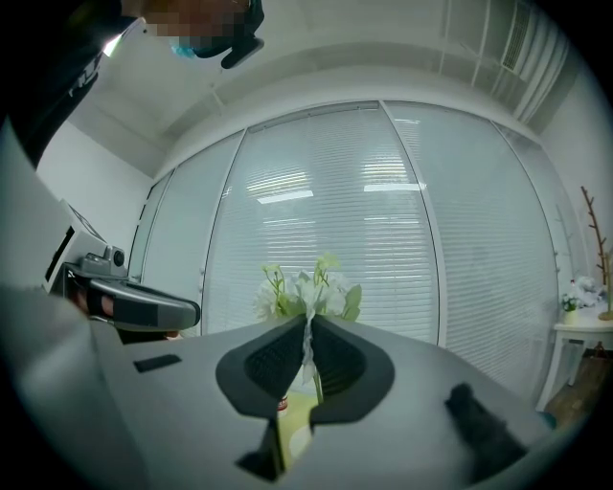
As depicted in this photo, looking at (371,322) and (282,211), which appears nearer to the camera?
(371,322)

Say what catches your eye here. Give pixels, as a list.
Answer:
- flowers (306,291)

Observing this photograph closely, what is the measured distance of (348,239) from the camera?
1.856 ft

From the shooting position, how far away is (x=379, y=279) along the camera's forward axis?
49.5 centimetres

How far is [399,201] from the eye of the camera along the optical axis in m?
0.541

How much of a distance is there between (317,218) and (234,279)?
0.504 m

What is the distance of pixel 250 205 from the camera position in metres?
0.751

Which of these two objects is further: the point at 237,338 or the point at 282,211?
the point at 282,211

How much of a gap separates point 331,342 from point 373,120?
44.41 inches

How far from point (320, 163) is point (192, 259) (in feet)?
3.108

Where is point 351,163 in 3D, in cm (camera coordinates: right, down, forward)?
(21.8, -40.6, 65.4)

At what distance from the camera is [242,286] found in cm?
63.9

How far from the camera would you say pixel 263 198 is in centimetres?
73.8

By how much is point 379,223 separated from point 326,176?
1.134ft

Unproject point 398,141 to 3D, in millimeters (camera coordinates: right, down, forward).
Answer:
(492, -560, 611)

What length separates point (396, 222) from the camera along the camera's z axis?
52.7 cm

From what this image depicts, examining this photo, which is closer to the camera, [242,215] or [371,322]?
[371,322]

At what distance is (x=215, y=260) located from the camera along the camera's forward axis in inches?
28.36
